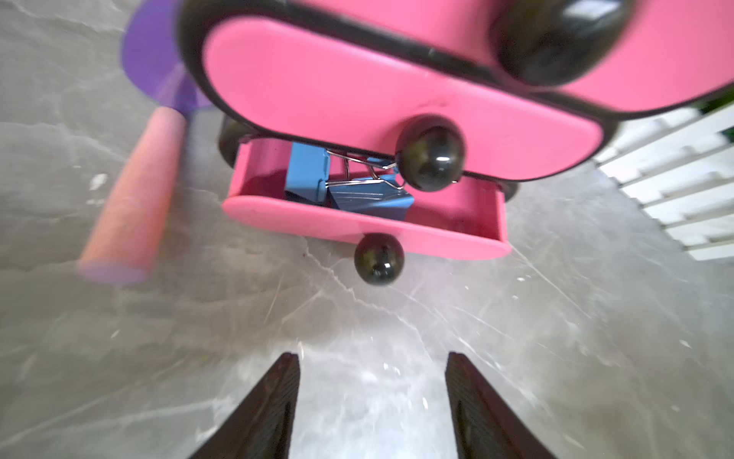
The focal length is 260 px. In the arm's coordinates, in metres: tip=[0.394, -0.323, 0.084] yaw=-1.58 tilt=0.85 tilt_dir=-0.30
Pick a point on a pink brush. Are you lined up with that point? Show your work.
Pink brush: at (120, 251)
Going straight down, the gripper lands at: (332, 347)
Offset right in the picture: about -0.104 m
Offset up in the picture: about 0.044 m
Picture right, in the arm's axes = (cos(yaw), sin(yaw)) = (cos(-1.58), sin(-1.58)) = (-0.009, -1.000)
Picture up, in the arm's axes = (-sin(yaw), cos(yaw)) = (1.000, -0.009)
Move = offset right * picture right + offset up * picture up = -0.104 * (-0.009, -1.000) + 0.044 * (1.000, -0.009) = (0.045, 0.104) m
Goal = tip + move = (0.394, -0.323) + (0.045, 0.104) = (0.439, -0.219) m
Length of the move = sqrt(0.045^2 + 0.104^2) = 0.113 m
Lined up (within 0.02 m)? 0.113 >= 0.02, so no
